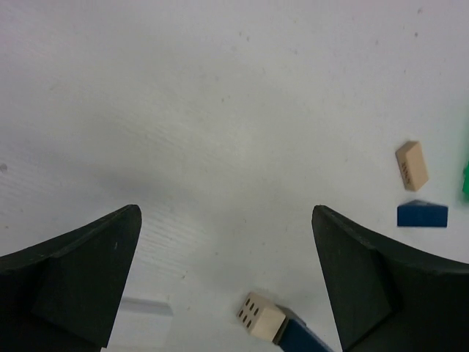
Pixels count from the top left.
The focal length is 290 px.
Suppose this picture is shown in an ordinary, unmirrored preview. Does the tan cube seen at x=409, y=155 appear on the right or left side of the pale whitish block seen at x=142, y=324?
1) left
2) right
2)
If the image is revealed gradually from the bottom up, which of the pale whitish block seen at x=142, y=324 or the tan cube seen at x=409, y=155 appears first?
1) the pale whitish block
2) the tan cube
1)
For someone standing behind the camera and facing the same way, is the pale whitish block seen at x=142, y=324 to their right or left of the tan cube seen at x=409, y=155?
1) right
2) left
2)
